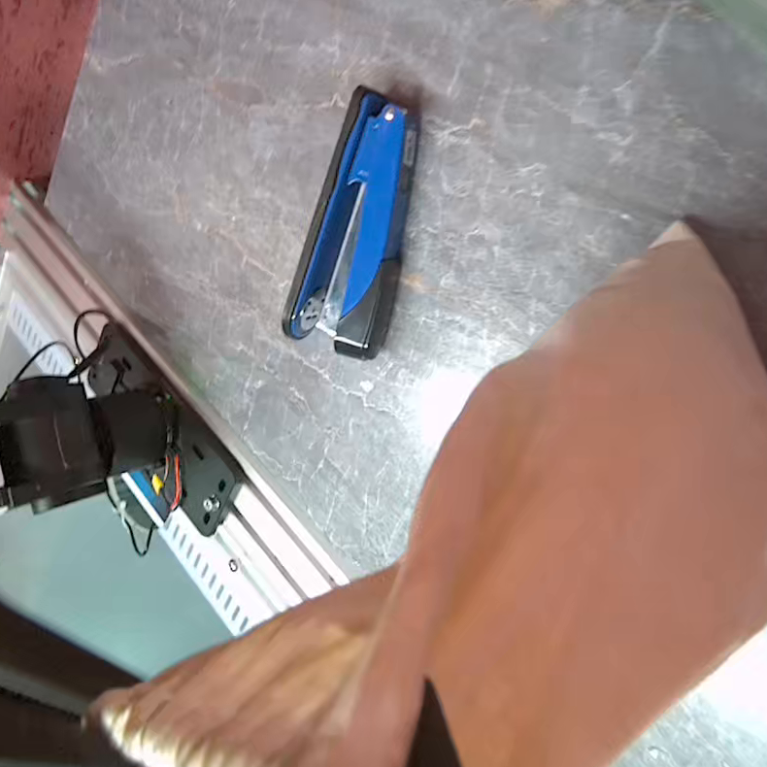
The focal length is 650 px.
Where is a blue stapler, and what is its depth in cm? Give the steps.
Position in the image: (343, 293)
Endpoints: (315, 208), (402, 235)
Apparent size = sqrt((402 - 315)**2 + (235 - 208)**2) = 91 px
Real size ~ 5.5 cm
Depth = focal length * real size / apparent size = 650 * 5.5 / 91 = 39.3 cm
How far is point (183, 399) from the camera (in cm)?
55.5
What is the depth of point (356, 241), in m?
0.41
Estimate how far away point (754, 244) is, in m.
0.31
